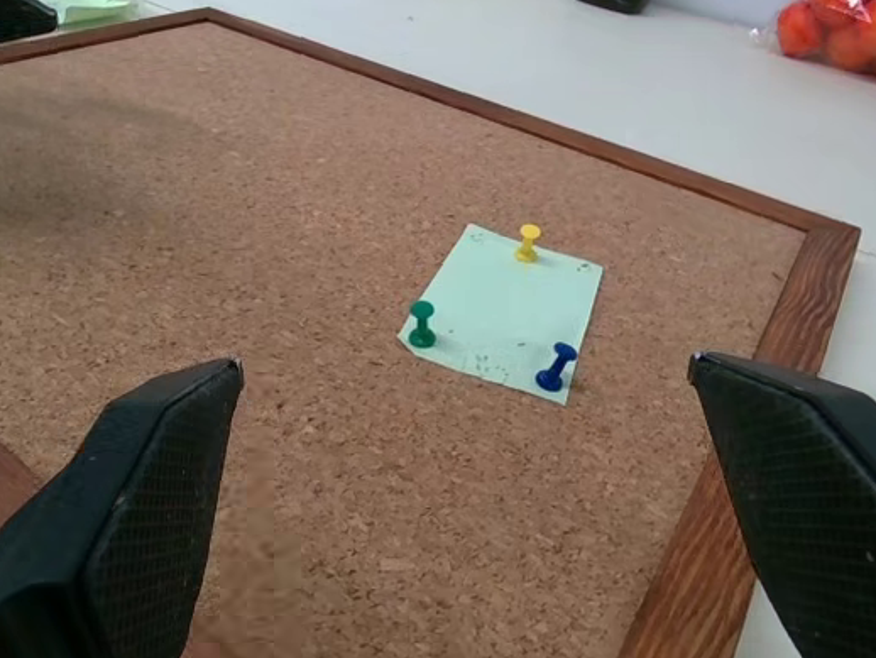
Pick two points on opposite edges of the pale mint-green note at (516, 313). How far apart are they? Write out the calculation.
Real size ~ 4.9 cm
Edges: (429, 286), (583, 335)
Size in the image = sqrt((583 - 429)**2 + (335 - 286)**2) = 162 px
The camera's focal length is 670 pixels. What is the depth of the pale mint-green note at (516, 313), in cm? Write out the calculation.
Distance from the camera = focal length * real size / size in the image = 670 * 4.9 / 162 = 20.3 cm
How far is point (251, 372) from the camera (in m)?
0.172
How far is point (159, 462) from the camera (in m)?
0.070
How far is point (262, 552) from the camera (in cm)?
13.3
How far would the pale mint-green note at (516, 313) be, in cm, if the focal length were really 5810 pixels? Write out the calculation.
Distance from the camera = focal length * real size / size in the image = 5810 * 4.9 / 162 = 175.7 cm
